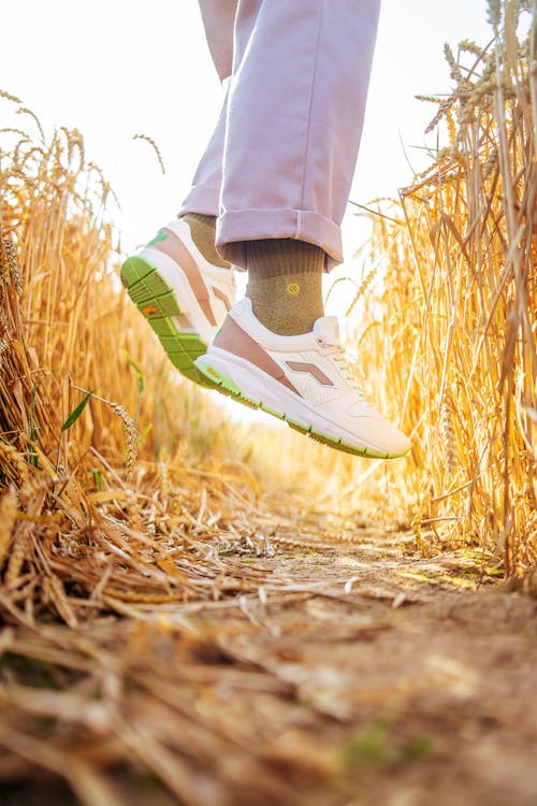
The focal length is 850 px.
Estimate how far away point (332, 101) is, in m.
0.916
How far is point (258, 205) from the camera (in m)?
0.925
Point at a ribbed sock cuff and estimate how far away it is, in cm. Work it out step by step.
Location: (282, 258)
Opposite edges: (246, 258), (323, 258)
Size in the image = 323 - 246 = 77 px
Actual size ≈ 9.0 cm
Depth = focal length * actual size / size in the image = 850 * 9.0 / 77 = 99.4 cm
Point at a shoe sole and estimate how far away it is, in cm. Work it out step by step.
Location: (292, 423)
Opposite edges: (196, 365), (397, 458)
Size in the image = sqrt((397 - 196)^2 + (458 - 365)^2) = 221 px
Actual size ≈ 26.0 cm
Depth = focal length * actual size / size in the image = 850 * 26.0 / 221 = 100.0 cm
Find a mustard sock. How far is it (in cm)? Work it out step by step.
Location: (285, 284)
Opposite edges: (275, 239), (296, 334)
Size in the image = sqrt((296 - 275)^2 + (334 - 239)^2) = 97 px
Actual size ≈ 11.5 cm
Depth = focal length * actual size / size in the image = 850 * 11.5 / 97 = 100.8 cm
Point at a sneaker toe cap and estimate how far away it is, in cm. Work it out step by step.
Location: (383, 435)
Opposite edges: (356, 418), (408, 450)
Size in the image = sqrt((408 - 356)^2 + (450 - 418)^2) = 61 px
Actual size ≈ 7.1 cm
Depth = focal length * actual size / size in the image = 850 * 7.1 / 61 = 98.9 cm
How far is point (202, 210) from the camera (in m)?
1.145
